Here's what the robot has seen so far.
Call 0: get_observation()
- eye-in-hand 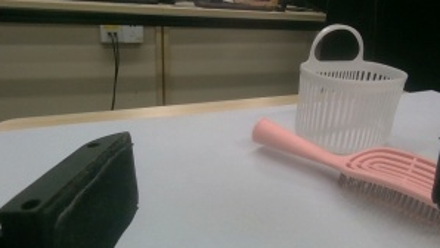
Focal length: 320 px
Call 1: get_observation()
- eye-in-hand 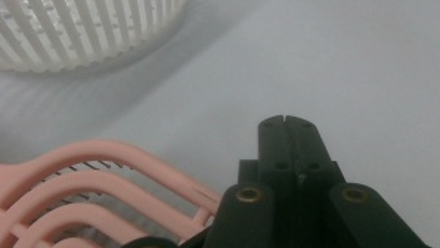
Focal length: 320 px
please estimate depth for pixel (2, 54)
around 13.7 cm

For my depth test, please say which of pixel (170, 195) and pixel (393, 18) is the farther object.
pixel (393, 18)

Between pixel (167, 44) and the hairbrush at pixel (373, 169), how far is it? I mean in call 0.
around 136.1 cm

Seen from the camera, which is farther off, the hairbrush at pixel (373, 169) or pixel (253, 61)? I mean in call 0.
pixel (253, 61)

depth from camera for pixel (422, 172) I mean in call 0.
around 27.6 cm

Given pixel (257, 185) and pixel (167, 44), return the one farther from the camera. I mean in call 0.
pixel (167, 44)

